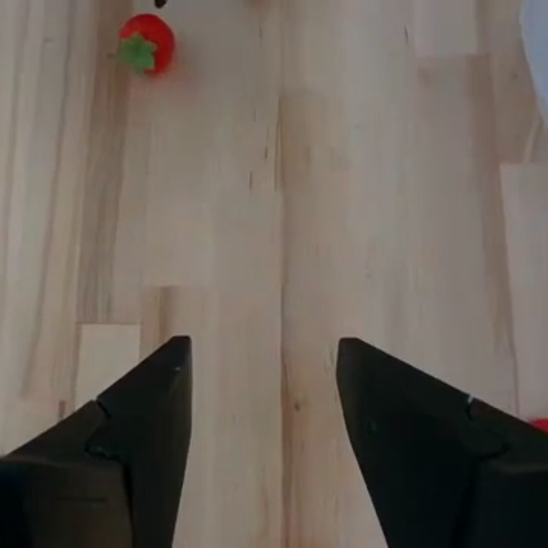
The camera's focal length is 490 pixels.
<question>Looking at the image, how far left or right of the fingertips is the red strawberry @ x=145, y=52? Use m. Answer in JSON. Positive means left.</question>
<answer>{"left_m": 0.063}</answer>
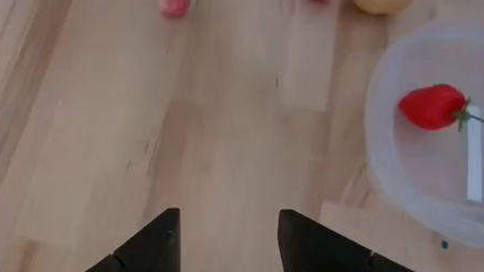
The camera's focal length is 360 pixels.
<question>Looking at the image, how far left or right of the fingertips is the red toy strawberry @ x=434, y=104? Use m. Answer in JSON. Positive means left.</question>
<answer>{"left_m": -0.177}</answer>
